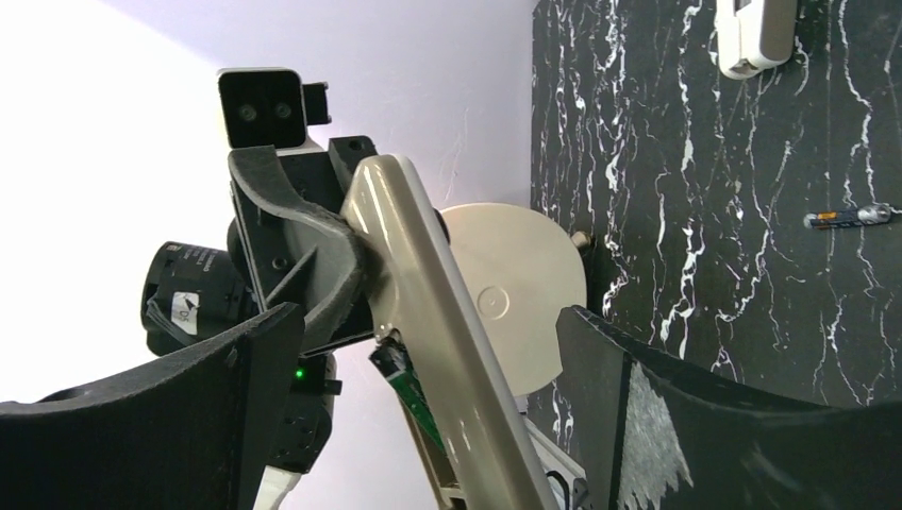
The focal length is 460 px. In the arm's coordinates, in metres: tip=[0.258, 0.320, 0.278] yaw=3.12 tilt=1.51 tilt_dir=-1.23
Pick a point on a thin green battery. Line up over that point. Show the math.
Thin green battery: pixel (410, 393)
Where the gripper would land: (427, 314)
Offset right in the picture ~ 0.004 m
Offset up in the picture ~ -0.025 m
Picture right, in the arm's axes = (cos(yaw), sin(yaw)) = (cos(3.12), sin(3.12)) = (-1.000, 0.022)
Picture up, in the arm's axes = (-sin(yaw), cos(yaw)) = (-0.022, -1.000)
Move = offset right * picture right + offset up * picture up = 0.004 * (-1.000, 0.022) + (-0.025) * (-0.022, -1.000) = (-0.003, 0.025) m
Goal = tip + move = (0.258, 0.320) + (-0.003, 0.025) = (0.255, 0.345) m
Length of the move = sqrt((-0.003)**2 + 0.025**2) = 0.025 m
Lined up before the move (within 0.02 m)? 0.025 >= 0.02, so no
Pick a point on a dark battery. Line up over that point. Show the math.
Dark battery: pixel (847, 218)
Where the gripper would land: (427, 314)
Offset right in the picture ~ -0.051 m, ignoring height (the point only appears right of the landing spot because of the viewpoint)
Offset up in the picture ~ 0.075 m
Picture right, in the arm's axes = (cos(yaw), sin(yaw)) = (cos(3.12), sin(3.12)) = (-1.000, 0.022)
Picture up, in the arm's axes = (-sin(yaw), cos(yaw)) = (-0.022, -1.000)
Move = offset right * picture right + offset up * picture up = -0.051 * (-1.000, 0.022) + 0.075 * (-0.022, -1.000) = (0.049, -0.076) m
Goal = tip + move = (0.258, 0.320) + (0.049, -0.076) = (0.307, 0.244) m
Length of the move = sqrt(0.049**2 + (-0.076)**2) = 0.090 m
Lined up before the move (within 0.02 m)? 0.090 >= 0.02, so no
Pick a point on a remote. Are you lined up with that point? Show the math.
Remote: pixel (758, 34)
Where the gripper would land: (427, 314)
Offset right in the picture ~ -0.053 m, ignoring height (the point only appears right of the landing spot because of the viewpoint)
Offset up in the picture ~ 0.209 m
Picture right, in the arm's axes = (cos(yaw), sin(yaw)) = (cos(3.12), sin(3.12)) = (-1.000, 0.022)
Picture up, in the arm's axes = (-sin(yaw), cos(yaw)) = (-0.022, -1.000)
Move = offset right * picture right + offset up * picture up = -0.053 * (-1.000, 0.022) + 0.209 * (-0.022, -1.000) = (0.048, -0.210) m
Goal = tip + move = (0.258, 0.320) + (0.048, -0.210) = (0.306, 0.110) m
Length of the move = sqrt(0.048**2 + (-0.210)**2) = 0.215 m
Lined up (within 0.02 m)? 0.215 >= 0.02, so no
